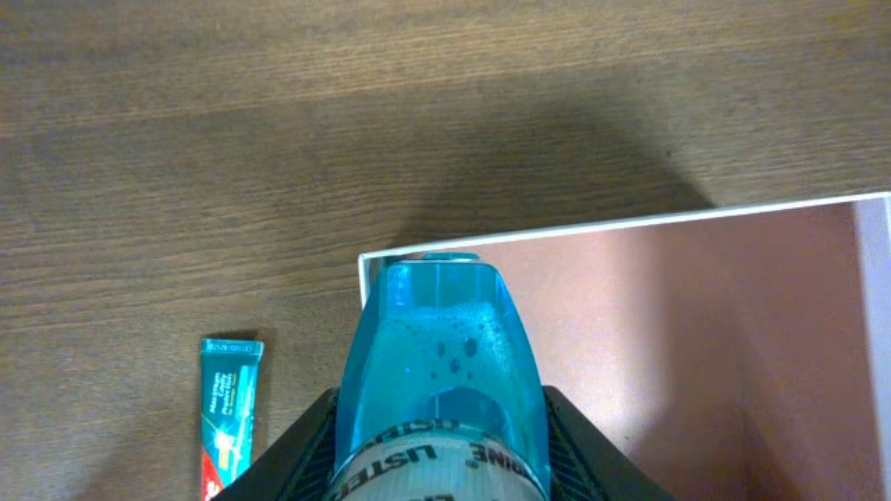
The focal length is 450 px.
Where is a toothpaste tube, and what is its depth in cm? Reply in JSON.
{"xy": [230, 356], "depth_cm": 23.7}
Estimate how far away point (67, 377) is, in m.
0.242
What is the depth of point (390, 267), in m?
0.090
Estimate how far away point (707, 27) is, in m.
0.255
